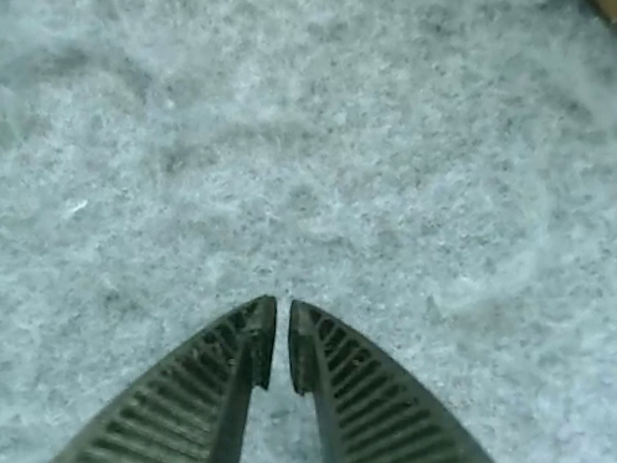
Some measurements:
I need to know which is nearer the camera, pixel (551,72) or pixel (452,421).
Pixel (452,421)
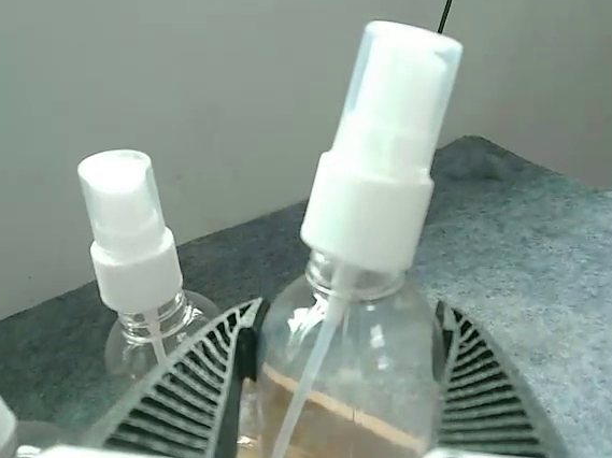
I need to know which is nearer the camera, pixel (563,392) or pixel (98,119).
Pixel (563,392)
